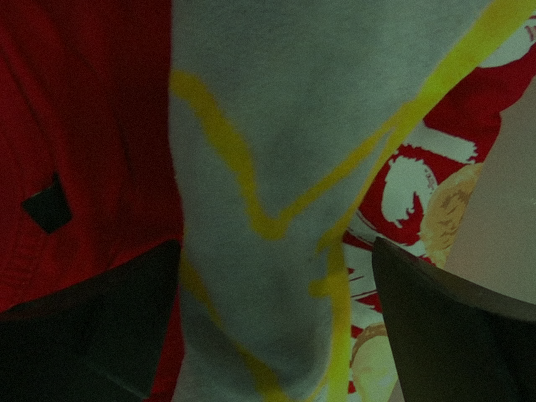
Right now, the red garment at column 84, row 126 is 89 mm from the gripper tips.
